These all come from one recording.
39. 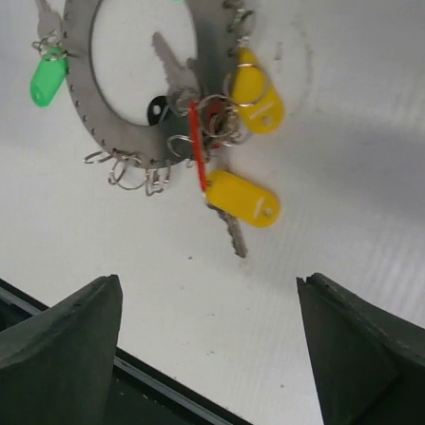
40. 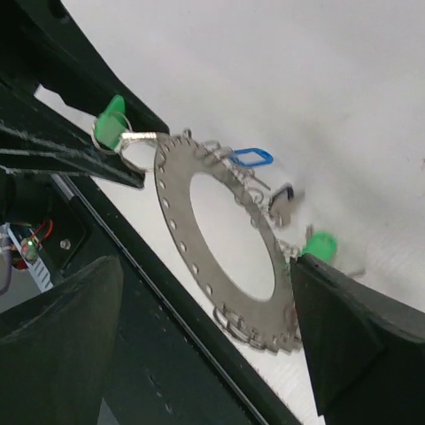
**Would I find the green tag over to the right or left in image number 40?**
Left.

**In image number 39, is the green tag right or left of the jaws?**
Left.

